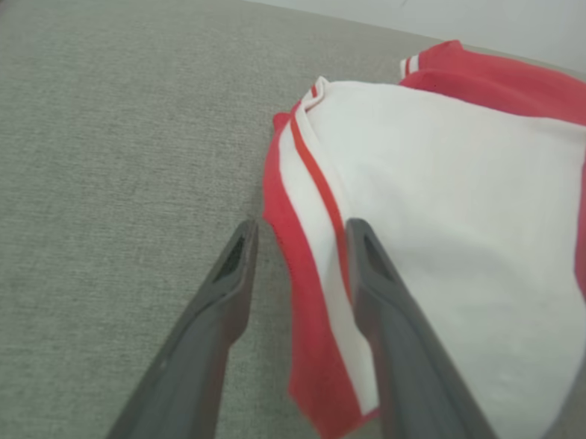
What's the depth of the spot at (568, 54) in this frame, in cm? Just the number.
63.6
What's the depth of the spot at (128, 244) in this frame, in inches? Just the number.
6.0
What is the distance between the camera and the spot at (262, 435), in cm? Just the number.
11.8
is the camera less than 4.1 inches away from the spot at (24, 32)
no
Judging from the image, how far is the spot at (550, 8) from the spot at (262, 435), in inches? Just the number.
30.4
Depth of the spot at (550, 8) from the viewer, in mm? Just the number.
581
